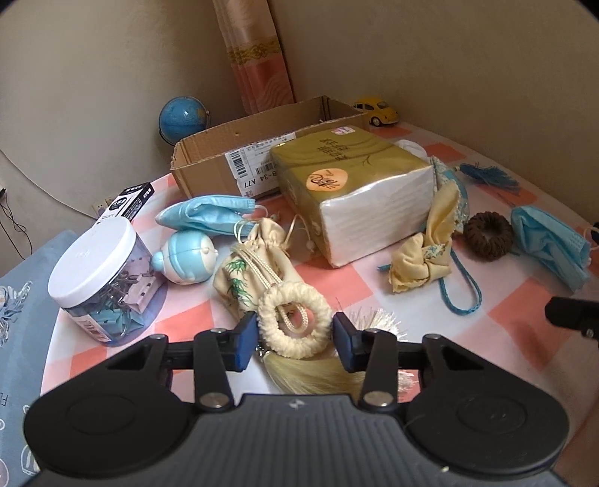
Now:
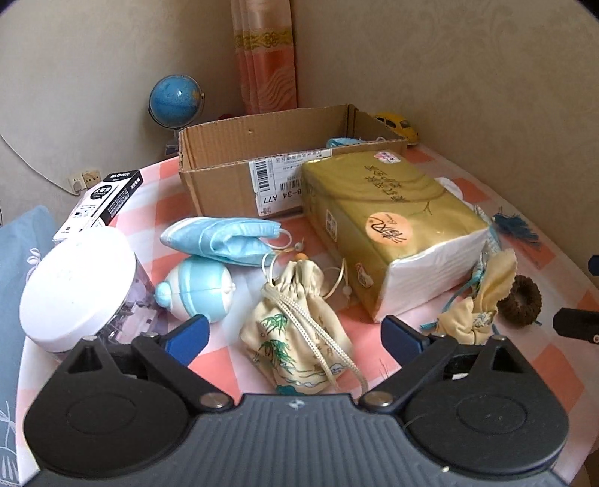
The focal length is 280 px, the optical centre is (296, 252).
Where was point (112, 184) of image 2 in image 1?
[127, 196]
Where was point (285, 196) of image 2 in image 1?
[262, 179]
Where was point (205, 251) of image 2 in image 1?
[183, 219]
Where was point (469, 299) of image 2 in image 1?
[418, 234]
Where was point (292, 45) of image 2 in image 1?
[281, 53]
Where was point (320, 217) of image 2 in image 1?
[286, 189]
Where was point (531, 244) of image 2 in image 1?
[508, 190]
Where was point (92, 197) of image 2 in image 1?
[110, 208]
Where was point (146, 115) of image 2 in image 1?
[158, 139]
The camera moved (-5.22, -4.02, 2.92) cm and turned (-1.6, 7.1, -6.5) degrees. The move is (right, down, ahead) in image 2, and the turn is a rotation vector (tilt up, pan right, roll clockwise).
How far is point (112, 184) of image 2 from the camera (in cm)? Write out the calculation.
Same point in image 1: (127, 196)
Lens distortion: too large to triangulate
Estimated depth ≈ 32.6 cm
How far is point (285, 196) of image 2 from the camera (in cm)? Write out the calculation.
Same point in image 1: (262, 179)
Lens distortion: small
Corrected for the turn = (262, 179) rotated by (1.6, -7.1, 6.5) degrees = (235, 163)
Parallax in x = 235 - 285 = -50 px
Pixels from centre = 235 - 296 = -61 px
Depth = (focal length * move right - pixels from centre * move ahead) / parallax = (280 * (-5.22) - (-61) * 2.92) / (-50) = (-1461.6 - (-178.12)) / (-50) = -1283.48 / (-50) = 25.7 cm
